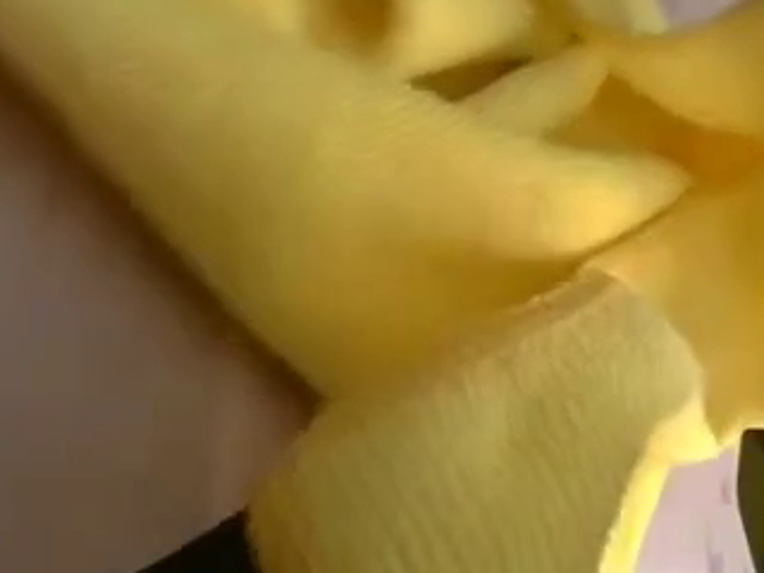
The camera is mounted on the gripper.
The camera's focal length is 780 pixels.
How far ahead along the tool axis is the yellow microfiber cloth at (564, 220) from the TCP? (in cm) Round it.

4

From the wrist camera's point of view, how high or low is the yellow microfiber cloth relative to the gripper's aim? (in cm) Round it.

3 up

